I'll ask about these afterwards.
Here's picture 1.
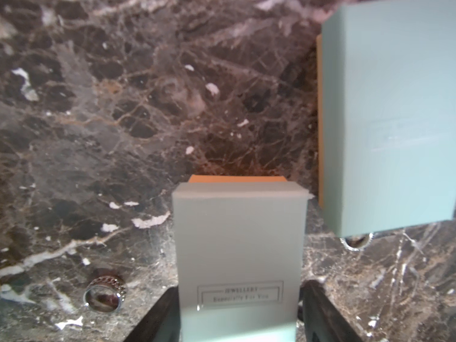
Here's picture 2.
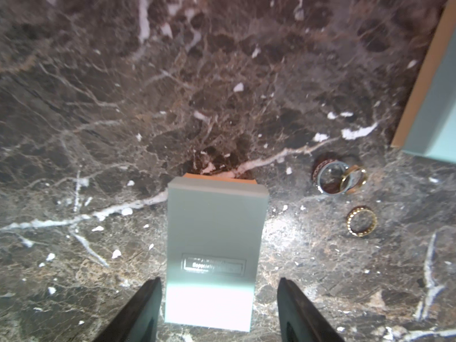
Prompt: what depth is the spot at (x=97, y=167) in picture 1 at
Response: 0.106 m.

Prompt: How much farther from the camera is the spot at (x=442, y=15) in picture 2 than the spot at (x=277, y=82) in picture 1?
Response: 0.021 m.

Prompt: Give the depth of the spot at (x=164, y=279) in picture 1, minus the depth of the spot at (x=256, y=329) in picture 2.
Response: -0.034 m.

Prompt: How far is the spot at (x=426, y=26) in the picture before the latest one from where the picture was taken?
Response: 0.061 m.

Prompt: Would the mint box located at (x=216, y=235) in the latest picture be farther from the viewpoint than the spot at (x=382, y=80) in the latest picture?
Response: No.

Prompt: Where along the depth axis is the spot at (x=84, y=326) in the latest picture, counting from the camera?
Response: 0.160 m.

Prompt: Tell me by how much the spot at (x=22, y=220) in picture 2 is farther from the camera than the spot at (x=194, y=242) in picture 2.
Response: 0.041 m.

